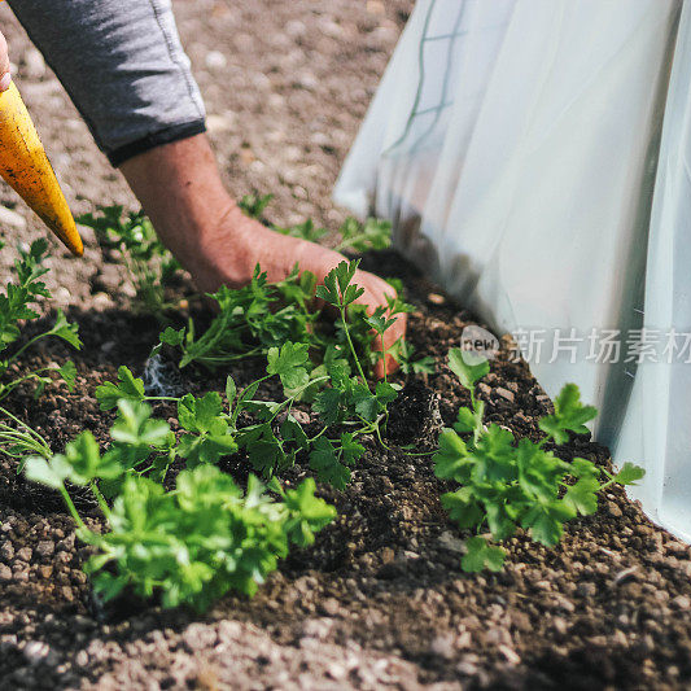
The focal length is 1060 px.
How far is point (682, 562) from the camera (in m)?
0.765
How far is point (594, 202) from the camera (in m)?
0.845
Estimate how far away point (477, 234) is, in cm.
99.3
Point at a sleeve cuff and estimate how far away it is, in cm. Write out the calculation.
Location: (156, 140)
Edges: (108, 158), (204, 122)
Apparent span = √((204 - 108)² + (158 - 122)²) = 103 px
True span ≈ 9.0 cm
Distance = focal length · true span / apparent span = 1060 · 9.0 / 103 = 92.6 cm
